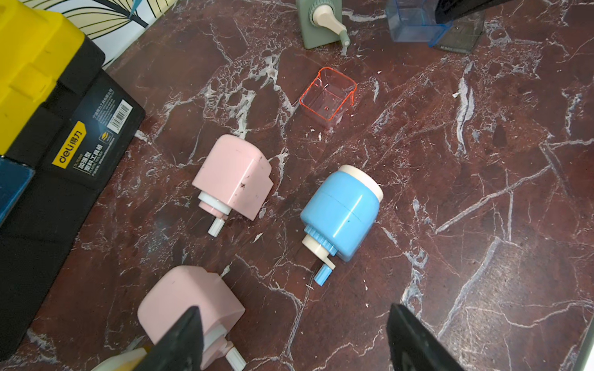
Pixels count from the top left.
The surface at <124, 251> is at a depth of 341 mm.
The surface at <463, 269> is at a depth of 276 mm.
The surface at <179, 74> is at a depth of 420 mm.
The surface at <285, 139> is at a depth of 353 mm.
